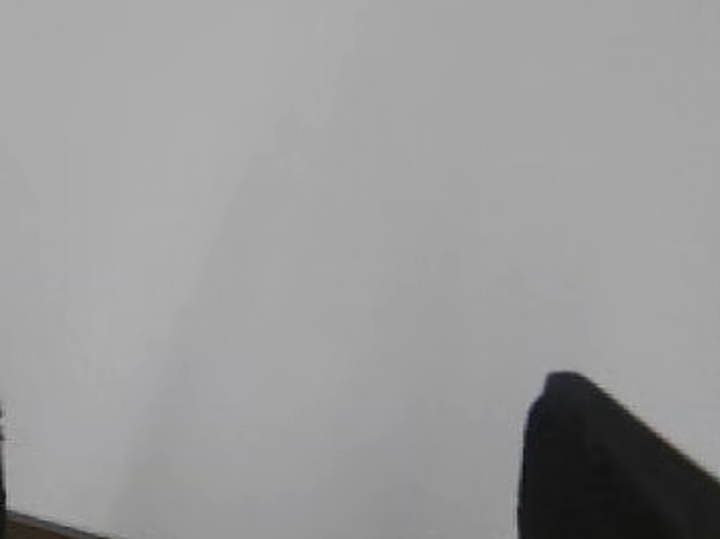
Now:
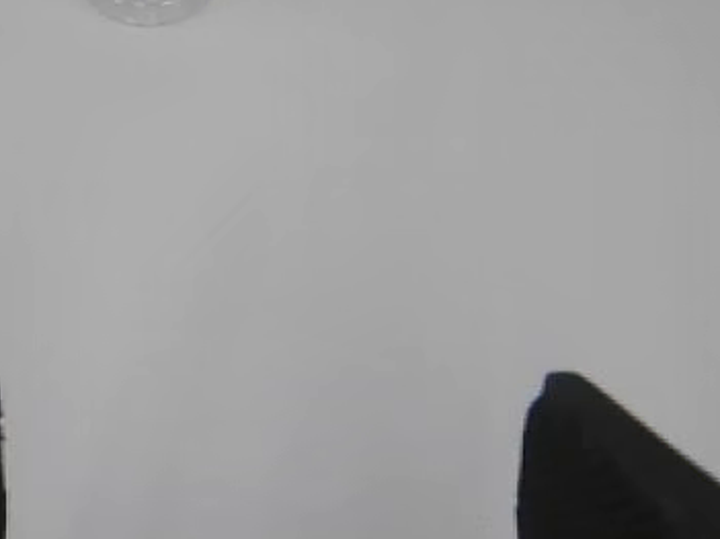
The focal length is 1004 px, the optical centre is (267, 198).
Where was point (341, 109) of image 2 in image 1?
[432, 16]
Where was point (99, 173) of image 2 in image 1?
[171, 63]
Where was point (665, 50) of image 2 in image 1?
out of view
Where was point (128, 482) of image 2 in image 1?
[176, 389]
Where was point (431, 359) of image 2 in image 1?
[501, 294]
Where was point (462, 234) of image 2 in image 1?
[549, 164]
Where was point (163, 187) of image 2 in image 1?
[236, 84]
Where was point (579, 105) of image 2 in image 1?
[693, 33]
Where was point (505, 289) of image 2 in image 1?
[588, 228]
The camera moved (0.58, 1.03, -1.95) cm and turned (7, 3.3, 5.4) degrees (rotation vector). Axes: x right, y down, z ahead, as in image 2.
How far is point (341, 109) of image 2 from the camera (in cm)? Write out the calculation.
Same point in image 1: (432, 16)
Lens distortion: small
Corrected for the turn = (432, 16) rotated by (-7, -3.3, -5.4) degrees = (359, 130)
Shift in y = 130 - 109 = 21 px
Pixels from centre = 130 - 198 = -68 px
Depth = (focal length · move down - pixels from centre · move ahead) / shift = (1004 · 1.03 - (-68) · (-1.95)) / 21 = (1034.12 - 132.6) / 21 = 901.52 / 21 = 42.9 cm
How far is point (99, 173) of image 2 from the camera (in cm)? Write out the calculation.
Same point in image 1: (171, 63)
Lens distortion: small
Corrected for the turn = (171, 63) rotated by (-7, -3.3, -5.4) degrees = (107, 198)
Shift in y = 198 - 173 = 25 px
Pixels from centre = 198 - 198 = 0 px
Depth = (focal length · move down - pixels from centre · move ahead) / shift = (1004 · 1.03 - 0 · (-1.95)) / 25 = (1034.12 - 0) / 25 = 1034.12 / 25 = 41.4 cm
